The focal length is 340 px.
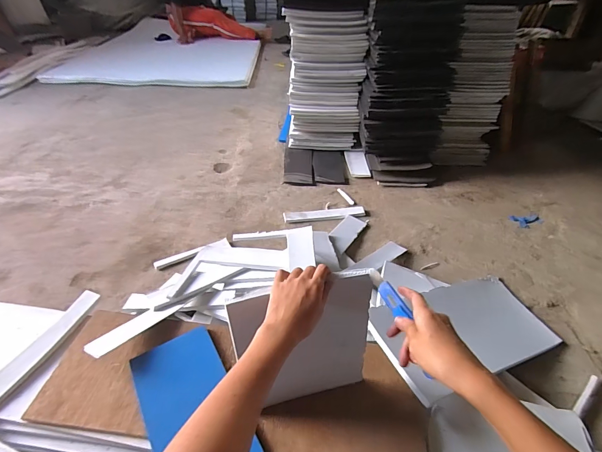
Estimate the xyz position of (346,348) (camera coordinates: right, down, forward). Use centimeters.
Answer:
(8.2, 21.7, 59.6)

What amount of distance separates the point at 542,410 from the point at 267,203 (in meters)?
0.969

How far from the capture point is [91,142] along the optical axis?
5.298 feet

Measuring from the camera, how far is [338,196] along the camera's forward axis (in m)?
1.286

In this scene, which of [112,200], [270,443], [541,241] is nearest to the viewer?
[270,443]

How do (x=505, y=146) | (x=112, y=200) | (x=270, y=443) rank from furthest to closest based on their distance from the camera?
(x=505, y=146) > (x=112, y=200) > (x=270, y=443)

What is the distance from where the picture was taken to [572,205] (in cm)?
122.9

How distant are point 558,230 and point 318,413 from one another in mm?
1068

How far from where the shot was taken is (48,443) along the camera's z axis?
23.88 inches

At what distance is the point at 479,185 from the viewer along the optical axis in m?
1.350

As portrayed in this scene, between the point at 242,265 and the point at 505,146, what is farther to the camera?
the point at 505,146

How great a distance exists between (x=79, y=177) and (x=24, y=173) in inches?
8.58

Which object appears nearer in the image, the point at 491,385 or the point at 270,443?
the point at 491,385

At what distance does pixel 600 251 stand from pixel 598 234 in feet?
0.337

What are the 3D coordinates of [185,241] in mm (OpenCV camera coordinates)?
(-369, 48, 1114)

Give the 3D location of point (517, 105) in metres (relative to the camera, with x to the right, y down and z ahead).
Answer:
(0.955, -0.526, 1.431)

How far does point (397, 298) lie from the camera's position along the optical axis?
43.2 cm

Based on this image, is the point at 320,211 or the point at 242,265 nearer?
the point at 242,265

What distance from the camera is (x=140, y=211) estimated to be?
1.233 m

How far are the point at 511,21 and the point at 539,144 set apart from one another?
59.9 cm

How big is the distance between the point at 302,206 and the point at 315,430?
77.9 cm

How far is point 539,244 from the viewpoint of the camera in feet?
3.524

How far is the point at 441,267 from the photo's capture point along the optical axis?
3.234 ft
